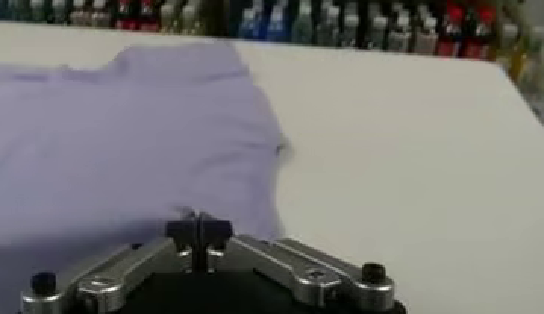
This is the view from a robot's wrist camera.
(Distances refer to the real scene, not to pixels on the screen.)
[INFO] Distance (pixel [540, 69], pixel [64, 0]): 1444 mm
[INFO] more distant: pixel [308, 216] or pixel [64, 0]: Pixel [64, 0]
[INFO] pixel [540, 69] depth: 1548 mm
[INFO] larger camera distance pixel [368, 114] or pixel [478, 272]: Pixel [368, 114]
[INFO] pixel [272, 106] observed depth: 551 mm
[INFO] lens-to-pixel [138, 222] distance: 373 mm
